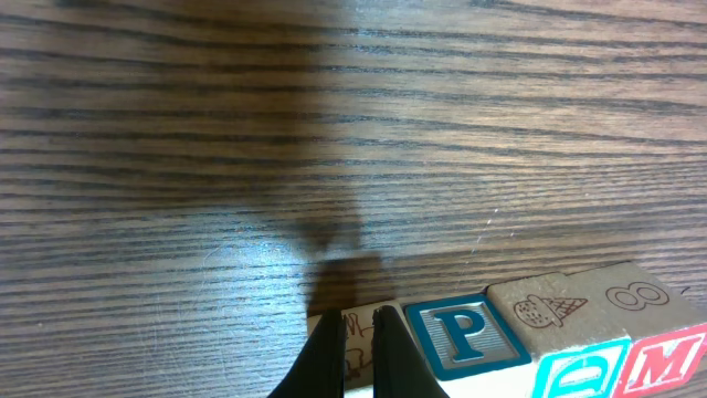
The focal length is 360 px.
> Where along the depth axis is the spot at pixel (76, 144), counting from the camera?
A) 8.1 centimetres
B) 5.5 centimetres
A
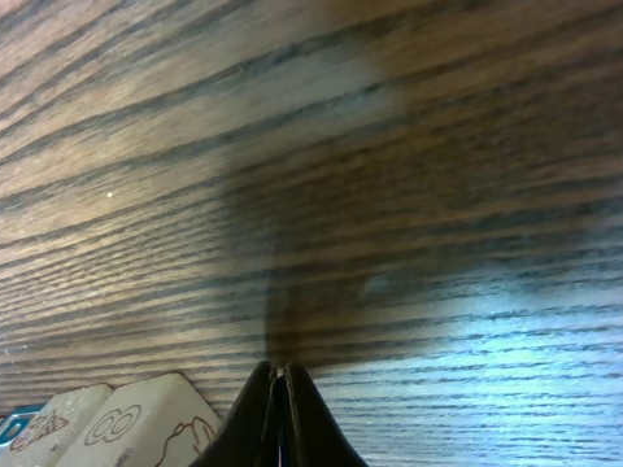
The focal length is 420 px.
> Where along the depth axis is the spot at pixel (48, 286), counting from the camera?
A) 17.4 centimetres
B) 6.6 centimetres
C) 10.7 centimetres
C
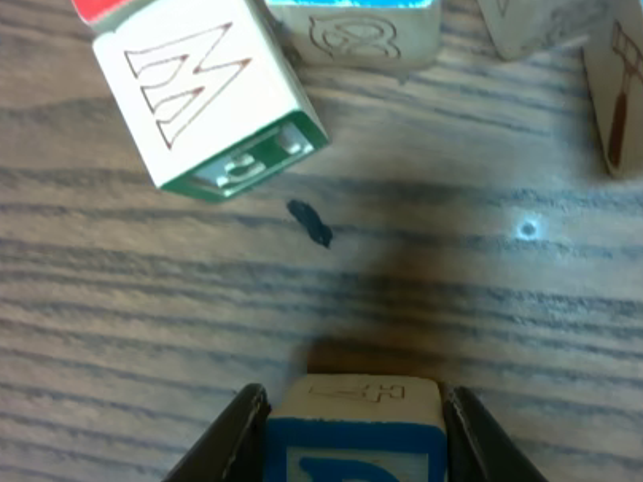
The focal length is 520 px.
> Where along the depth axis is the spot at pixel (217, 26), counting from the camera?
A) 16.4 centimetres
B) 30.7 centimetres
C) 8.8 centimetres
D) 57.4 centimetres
C
